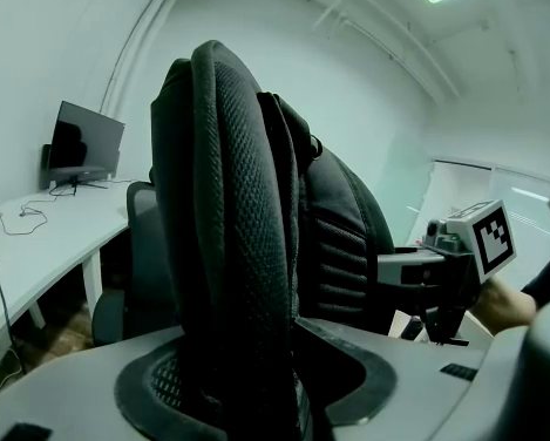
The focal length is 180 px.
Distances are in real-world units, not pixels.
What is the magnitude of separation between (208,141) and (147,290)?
0.951 metres

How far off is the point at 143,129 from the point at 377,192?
9.957 feet

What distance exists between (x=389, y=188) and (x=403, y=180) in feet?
1.189

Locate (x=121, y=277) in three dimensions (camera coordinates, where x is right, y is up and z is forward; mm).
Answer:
(-1420, -509, 1239)

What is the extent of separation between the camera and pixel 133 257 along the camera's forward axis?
664mm

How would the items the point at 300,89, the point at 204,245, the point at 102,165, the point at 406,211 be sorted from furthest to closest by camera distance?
the point at 406,211
the point at 300,89
the point at 102,165
the point at 204,245

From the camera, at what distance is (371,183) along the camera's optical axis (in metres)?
2.440

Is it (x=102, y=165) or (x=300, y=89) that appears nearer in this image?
(x=102, y=165)

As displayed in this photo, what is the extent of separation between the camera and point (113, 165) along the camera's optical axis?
3.515 feet

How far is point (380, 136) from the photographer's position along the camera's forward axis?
2.319 metres

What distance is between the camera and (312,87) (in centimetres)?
190.5

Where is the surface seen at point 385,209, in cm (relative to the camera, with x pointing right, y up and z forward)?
(174.4, 19.8, 261.8)

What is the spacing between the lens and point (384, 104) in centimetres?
222.1

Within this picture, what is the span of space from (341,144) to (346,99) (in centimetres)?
63.2

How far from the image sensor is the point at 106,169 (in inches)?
39.18

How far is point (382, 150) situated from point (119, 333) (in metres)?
3.175

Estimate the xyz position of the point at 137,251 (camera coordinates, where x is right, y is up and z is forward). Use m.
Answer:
(-0.629, -0.134, 0.667)

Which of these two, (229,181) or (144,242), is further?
(144,242)

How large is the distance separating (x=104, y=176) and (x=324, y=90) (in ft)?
8.233

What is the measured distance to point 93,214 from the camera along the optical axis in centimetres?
59.3

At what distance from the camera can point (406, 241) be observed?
2.888 metres

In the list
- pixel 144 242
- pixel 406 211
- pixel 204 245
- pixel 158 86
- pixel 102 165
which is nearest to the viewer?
pixel 204 245

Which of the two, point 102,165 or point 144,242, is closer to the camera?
point 144,242
